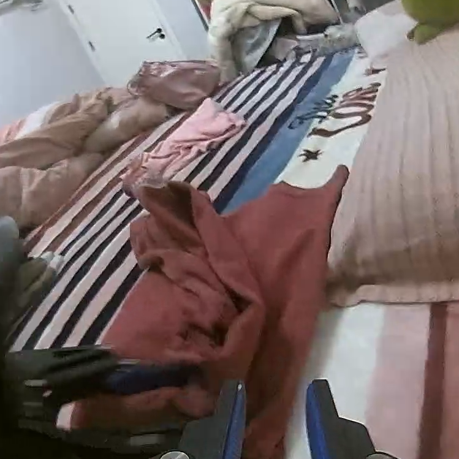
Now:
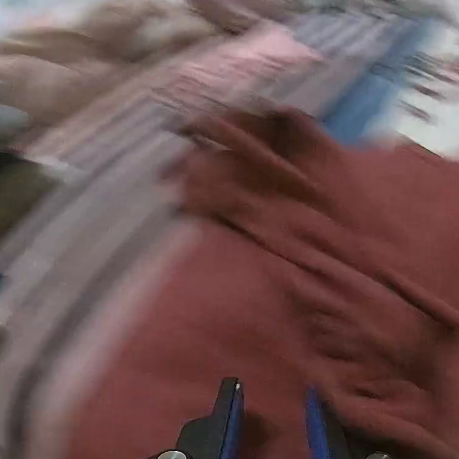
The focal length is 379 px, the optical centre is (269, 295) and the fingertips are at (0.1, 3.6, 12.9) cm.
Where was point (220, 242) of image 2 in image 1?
[153, 287]
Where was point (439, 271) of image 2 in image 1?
[276, 271]
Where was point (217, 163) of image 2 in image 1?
[151, 231]
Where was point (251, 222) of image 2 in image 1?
[165, 267]
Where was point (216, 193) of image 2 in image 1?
[151, 252]
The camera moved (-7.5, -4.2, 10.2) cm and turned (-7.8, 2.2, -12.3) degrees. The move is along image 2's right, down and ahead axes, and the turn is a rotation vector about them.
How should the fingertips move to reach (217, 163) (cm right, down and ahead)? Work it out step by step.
Match in image 1: (151, 231)
Lens distortion: too large to triangulate
Estimated depth ≈ 20.7 cm
Right of the camera ≈ -3.0 cm
Down from the camera ≈ -7.5 cm
Offset = (right, down, depth) - fingertips = (-3.0, -7.5, 20.7) - (0.1, 3.6, 12.9) = (-3.1, -11.1, 7.8) cm
Between the fingers? no
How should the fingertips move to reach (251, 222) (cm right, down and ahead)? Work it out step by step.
Match in image 1: (165, 267)
Lens distortion: small
With the camera's turn undone = (165, 267) rotated by (7.8, -2.2, 12.3) degrees = (161, 190)
Disparity in x = 161 - 251 = -90 px
Pixels from centre = 161 - 269 = -108 px
Depth = (focal length × move right - pixels from centre × move ahead) / disparity = (379 × (-7.5) - (-108) × 10.2) / (-90) = (-2842.5 - (-1101.6)) / (-90) = -1740.9 / (-90) = 19.3 cm
Right of the camera = (x - centre x) × depth / focal length = (251 - 269) × 19.3 / 379 = -0.9 cm
Down from the camera = (y - centre y) × depth / focal length = (222 - 295) × 19.3 / 379 = -3.7 cm
Offset = (right, down, depth) - fingertips = (-0.9, -3.7, 19.3) - (0.1, 3.6, 12.9) = (-1.0, -7.3, 6.4) cm
Between the fingers? no
